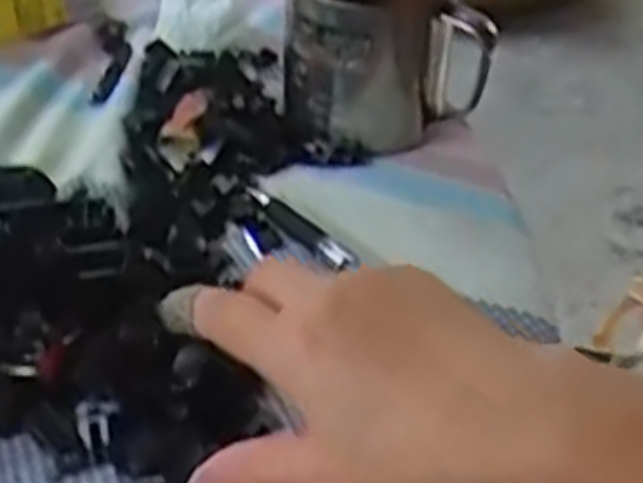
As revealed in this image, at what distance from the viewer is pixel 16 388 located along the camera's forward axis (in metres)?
0.43

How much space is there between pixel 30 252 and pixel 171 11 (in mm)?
231

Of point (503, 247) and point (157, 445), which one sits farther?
point (503, 247)

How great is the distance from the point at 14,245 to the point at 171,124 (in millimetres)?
162

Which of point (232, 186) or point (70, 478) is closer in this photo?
point (70, 478)

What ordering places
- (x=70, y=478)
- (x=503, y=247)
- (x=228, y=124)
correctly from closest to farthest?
(x=70, y=478), (x=503, y=247), (x=228, y=124)

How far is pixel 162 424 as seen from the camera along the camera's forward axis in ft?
1.33

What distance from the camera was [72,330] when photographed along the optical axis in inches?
17.30

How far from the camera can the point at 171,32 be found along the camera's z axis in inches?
24.45

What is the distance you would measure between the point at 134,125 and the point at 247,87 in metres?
0.08

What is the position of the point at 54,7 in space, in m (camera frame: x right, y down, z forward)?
(-0.162, -0.142, 0.654)

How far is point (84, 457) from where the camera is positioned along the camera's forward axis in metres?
0.40

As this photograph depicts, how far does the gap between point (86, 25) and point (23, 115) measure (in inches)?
4.34

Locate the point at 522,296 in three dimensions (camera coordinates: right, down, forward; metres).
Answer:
(0.098, 0.027, 0.529)

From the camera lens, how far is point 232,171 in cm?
55.1

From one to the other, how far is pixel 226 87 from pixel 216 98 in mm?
22

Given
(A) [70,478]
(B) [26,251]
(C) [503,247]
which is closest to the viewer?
(A) [70,478]

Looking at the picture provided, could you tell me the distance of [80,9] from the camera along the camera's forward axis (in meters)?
0.67

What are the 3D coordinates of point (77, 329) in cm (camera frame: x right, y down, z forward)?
(-9.8, 3.5, 44.0)

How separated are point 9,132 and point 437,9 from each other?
234mm

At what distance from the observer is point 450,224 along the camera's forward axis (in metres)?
0.54

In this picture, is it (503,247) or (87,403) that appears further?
(503,247)

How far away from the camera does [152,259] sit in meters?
0.45
